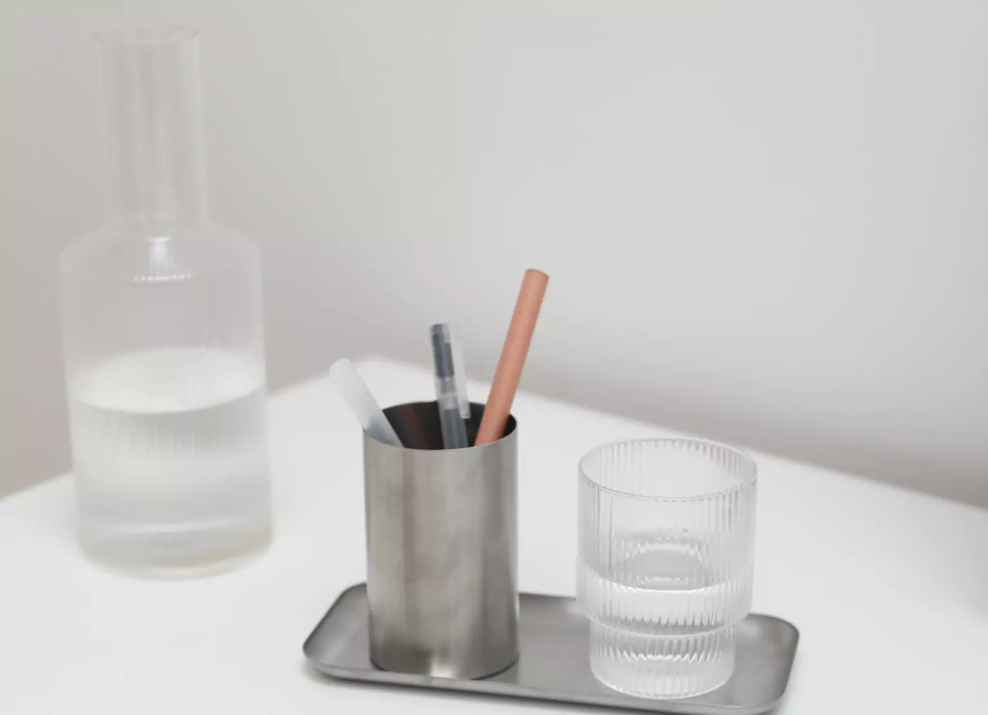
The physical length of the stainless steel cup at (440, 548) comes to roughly 115 millimeters.
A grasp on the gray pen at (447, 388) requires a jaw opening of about 9 millimeters.
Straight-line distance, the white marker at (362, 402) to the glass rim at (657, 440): 129 millimeters.
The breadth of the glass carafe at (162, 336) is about 94 millimeters.
